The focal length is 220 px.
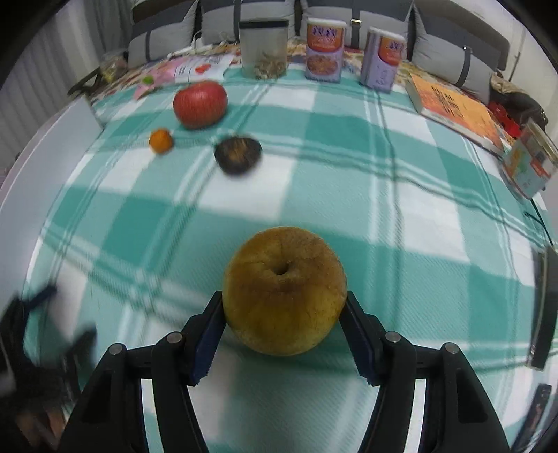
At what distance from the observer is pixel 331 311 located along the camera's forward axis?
8.8 cm

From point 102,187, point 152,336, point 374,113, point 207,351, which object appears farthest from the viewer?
point 374,113

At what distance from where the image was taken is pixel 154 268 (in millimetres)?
151

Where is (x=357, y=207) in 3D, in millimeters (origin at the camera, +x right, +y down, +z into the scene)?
(63, -26, 172)

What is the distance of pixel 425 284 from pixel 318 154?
156 mm

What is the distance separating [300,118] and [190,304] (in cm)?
23.2

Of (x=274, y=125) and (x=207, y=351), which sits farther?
(x=274, y=125)

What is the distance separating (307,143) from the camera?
21.0 centimetres

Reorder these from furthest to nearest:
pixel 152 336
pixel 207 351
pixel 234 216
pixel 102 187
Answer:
1. pixel 102 187
2. pixel 234 216
3. pixel 152 336
4. pixel 207 351

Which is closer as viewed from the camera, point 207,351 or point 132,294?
point 207,351

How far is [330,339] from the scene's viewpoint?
12.7 centimetres

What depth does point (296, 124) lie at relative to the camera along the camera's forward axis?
226mm

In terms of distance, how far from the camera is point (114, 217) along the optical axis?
17.6 cm

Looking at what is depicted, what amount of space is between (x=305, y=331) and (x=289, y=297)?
0.054 feet

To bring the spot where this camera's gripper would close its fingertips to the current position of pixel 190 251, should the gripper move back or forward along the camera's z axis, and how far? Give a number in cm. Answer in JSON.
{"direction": "forward", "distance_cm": 2.8}

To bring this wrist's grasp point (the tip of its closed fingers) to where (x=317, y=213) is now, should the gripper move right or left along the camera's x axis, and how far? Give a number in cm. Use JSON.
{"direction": "right", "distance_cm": 2.8}

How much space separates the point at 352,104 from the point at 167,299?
1.059ft

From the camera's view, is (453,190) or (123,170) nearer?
(453,190)

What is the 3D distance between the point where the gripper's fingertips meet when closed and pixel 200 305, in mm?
60

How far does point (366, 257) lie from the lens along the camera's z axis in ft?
0.499

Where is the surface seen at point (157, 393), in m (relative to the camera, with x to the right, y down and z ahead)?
(-0.036, 0.044, 0.042)

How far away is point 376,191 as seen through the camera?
0.179 meters

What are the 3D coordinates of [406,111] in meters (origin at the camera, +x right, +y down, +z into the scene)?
(0.199, -0.204, 0.255)

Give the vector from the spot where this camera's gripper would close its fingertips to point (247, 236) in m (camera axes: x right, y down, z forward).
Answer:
(-0.028, -0.039, 0.033)

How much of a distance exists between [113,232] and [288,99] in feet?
0.913

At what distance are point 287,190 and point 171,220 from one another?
0.347 feet

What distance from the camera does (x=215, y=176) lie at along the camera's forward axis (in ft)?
0.626
